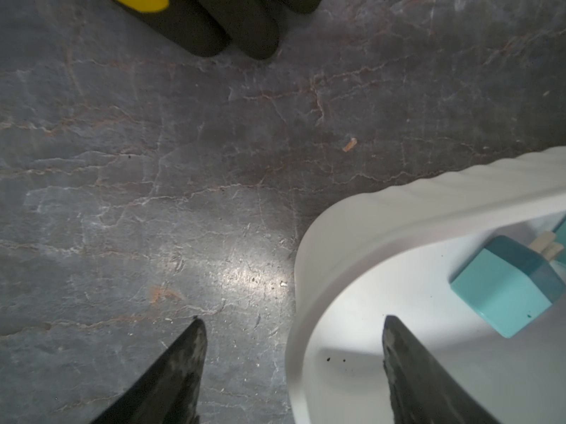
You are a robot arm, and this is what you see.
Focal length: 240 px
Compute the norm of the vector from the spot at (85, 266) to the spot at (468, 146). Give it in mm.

232 mm

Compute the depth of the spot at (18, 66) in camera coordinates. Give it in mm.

110 mm

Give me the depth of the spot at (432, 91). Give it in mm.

127 mm

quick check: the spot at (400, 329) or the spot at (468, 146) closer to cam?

The spot at (400, 329)

